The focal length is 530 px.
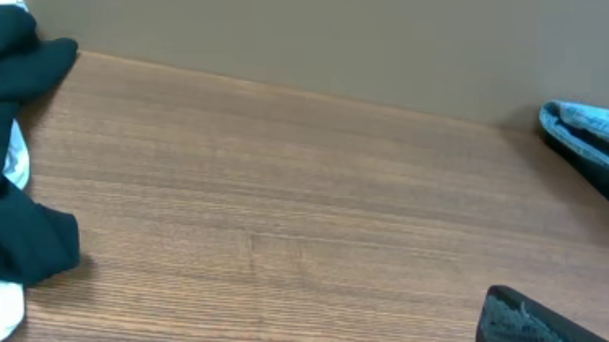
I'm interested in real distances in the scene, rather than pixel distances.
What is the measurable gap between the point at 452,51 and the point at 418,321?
0.385 m

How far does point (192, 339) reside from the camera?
0.302 m

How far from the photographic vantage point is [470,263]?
455 millimetres

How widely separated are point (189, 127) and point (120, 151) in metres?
0.084

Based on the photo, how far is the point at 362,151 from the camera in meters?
0.561

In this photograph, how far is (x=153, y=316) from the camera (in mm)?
304

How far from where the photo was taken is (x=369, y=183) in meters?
0.512

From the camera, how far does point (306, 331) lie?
0.336 m

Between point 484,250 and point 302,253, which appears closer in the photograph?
point 302,253

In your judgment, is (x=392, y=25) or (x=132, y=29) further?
(x=392, y=25)

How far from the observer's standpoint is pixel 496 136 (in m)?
0.707

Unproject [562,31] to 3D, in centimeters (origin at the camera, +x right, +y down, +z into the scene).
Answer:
(30.6, -16.9, 66.6)

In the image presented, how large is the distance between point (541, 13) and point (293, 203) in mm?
409

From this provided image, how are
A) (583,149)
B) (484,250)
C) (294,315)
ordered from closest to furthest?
1. (294,315)
2. (484,250)
3. (583,149)

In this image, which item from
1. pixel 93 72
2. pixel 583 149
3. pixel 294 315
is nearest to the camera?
pixel 294 315

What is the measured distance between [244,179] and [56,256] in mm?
194

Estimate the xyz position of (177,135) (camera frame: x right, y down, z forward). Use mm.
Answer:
(-118, -33, 477)

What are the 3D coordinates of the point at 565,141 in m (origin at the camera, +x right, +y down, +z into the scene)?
(0.315, -0.038, 0.692)

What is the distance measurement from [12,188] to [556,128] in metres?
0.638

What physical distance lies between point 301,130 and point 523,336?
1.559 ft

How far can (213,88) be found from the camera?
22.75 inches

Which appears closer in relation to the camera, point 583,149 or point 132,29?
point 132,29

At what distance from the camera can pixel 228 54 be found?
1.989 feet
